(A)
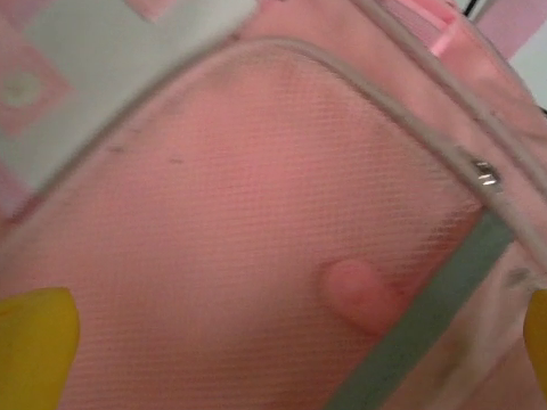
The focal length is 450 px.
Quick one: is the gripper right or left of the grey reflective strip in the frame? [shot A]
left
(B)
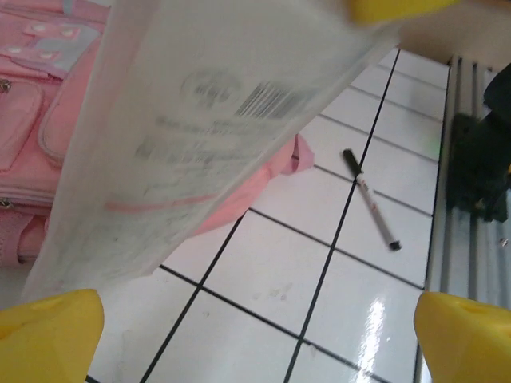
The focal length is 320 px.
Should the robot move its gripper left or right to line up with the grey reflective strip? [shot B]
left
